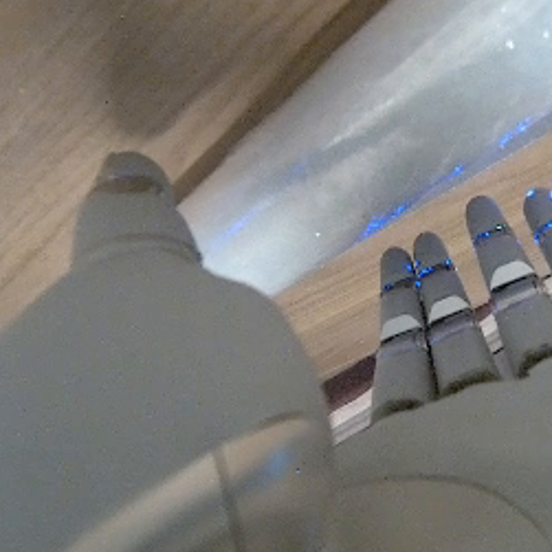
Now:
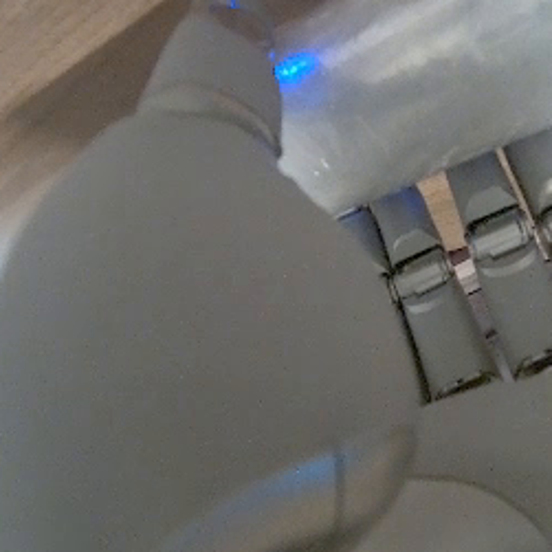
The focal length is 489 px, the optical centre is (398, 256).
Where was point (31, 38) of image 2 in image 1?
[29, 161]
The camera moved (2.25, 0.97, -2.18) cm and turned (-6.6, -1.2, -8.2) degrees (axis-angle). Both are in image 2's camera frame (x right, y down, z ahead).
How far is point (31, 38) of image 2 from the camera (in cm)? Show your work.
Match in image 1: (29, 161)
Lens distortion: small, but non-square pixels can throw off triangulation
Estimated depth ≈ 15.9 cm
